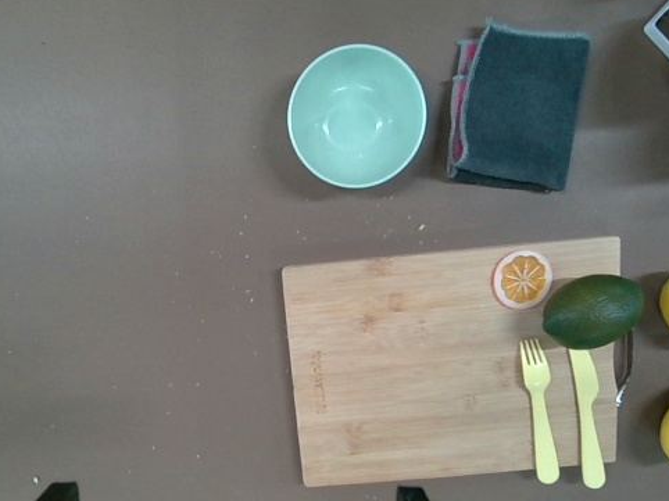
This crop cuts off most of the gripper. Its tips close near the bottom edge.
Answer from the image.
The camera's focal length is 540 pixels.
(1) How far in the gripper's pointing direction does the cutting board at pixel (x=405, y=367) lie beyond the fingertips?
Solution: 377 millimeters
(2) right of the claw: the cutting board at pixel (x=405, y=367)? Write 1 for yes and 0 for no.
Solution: 1
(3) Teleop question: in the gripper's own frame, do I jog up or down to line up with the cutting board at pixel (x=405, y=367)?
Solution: down
